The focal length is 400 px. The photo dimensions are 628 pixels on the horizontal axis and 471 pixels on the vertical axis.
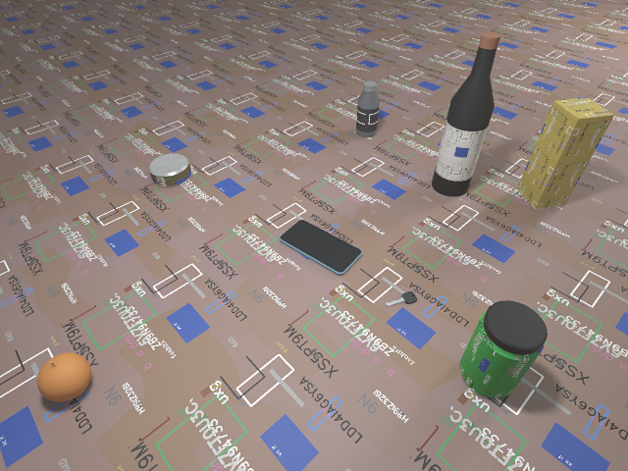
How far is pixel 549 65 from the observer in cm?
130.4

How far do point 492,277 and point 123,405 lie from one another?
23.16 inches

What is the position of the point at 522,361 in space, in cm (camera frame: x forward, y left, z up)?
(45.2, -23.6, -14.2)

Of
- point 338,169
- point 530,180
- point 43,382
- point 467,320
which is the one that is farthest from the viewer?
point 338,169

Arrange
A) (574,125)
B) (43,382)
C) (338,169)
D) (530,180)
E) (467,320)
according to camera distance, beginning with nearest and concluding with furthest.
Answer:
(43,382) < (467,320) < (574,125) < (530,180) < (338,169)

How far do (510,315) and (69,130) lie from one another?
43.72 inches

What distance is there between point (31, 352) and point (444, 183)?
76.4cm

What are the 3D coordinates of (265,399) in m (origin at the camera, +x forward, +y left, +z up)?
(0.527, 0.064, -0.217)

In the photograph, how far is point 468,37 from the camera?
1.500m

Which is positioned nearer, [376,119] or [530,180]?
[530,180]

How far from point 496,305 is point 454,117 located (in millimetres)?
384

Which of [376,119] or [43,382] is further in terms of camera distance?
[376,119]

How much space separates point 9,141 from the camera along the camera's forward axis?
101.0 cm

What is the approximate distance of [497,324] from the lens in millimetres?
461

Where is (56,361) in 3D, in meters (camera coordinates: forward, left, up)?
(0.511, 0.329, -0.161)

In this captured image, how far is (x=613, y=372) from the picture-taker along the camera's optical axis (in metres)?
0.547

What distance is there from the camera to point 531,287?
654 millimetres

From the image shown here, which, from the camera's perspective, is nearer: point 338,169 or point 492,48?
point 492,48

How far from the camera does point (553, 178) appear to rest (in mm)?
741

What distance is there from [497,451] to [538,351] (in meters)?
0.133

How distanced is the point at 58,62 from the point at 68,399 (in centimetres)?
132.3

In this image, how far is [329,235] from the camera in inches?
29.02

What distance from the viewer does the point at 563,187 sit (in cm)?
76.4
